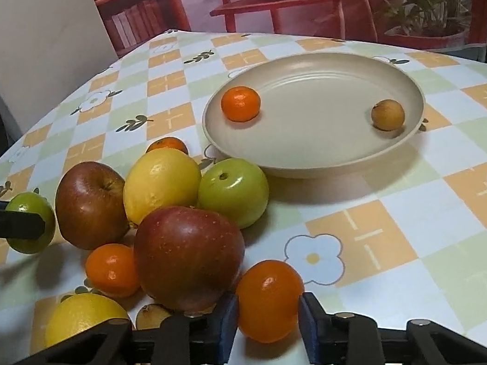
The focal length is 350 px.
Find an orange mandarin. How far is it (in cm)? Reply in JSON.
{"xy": [269, 300], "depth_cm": 14.1}
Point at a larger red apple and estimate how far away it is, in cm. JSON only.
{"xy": [188, 257], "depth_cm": 16.7}
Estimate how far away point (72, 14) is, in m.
0.906
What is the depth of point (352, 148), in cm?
27.0
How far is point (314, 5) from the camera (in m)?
0.827
